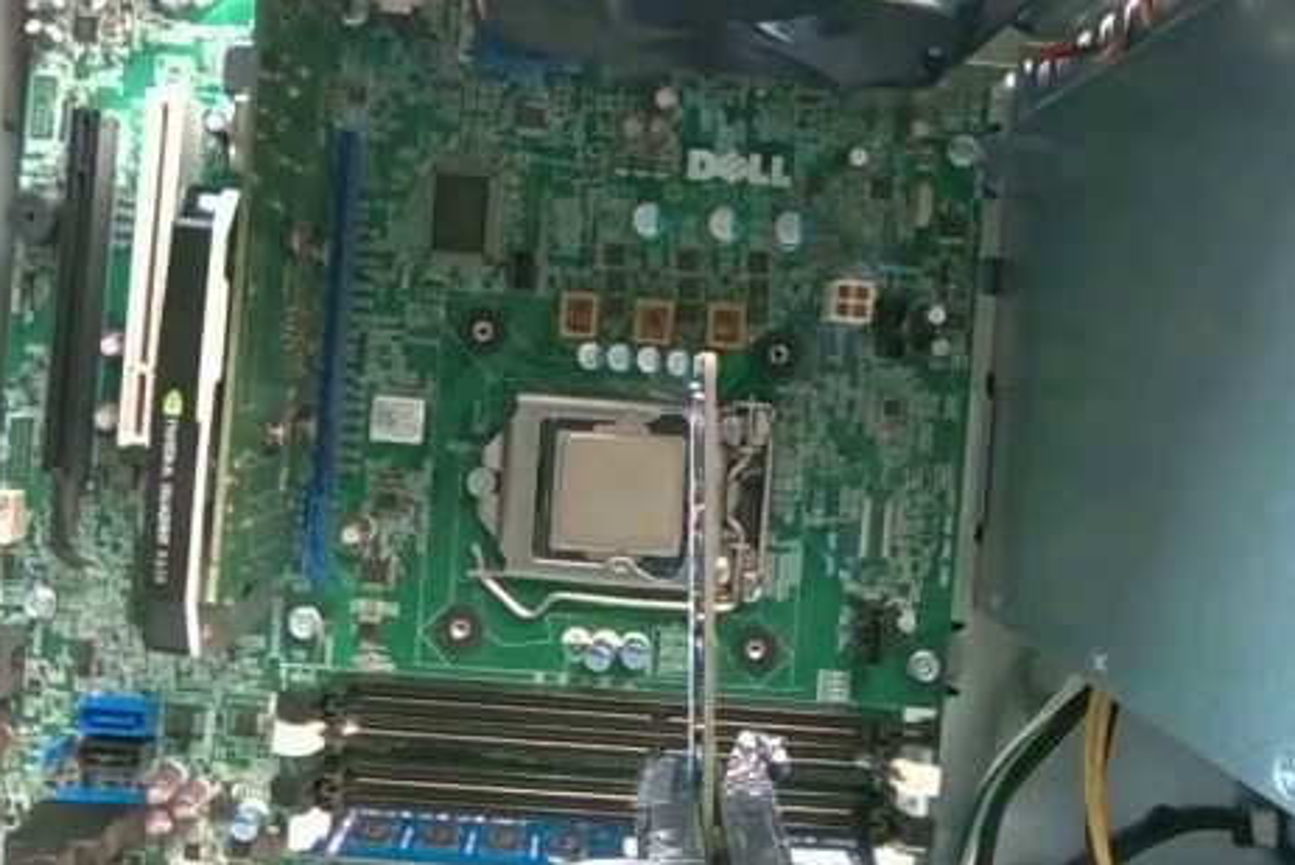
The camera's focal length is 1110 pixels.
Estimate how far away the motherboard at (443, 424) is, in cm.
28.1
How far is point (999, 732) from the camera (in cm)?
29.4
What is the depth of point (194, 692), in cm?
27.8
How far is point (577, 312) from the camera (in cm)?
27.6
